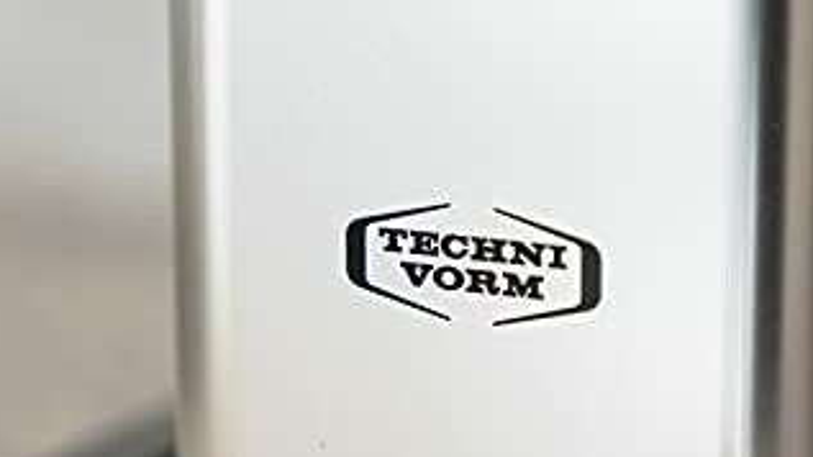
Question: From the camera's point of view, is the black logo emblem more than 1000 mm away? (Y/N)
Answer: N

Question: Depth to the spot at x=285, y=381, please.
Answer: 496 mm

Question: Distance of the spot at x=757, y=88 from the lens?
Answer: 462 mm

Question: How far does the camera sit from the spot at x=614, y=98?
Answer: 468 mm

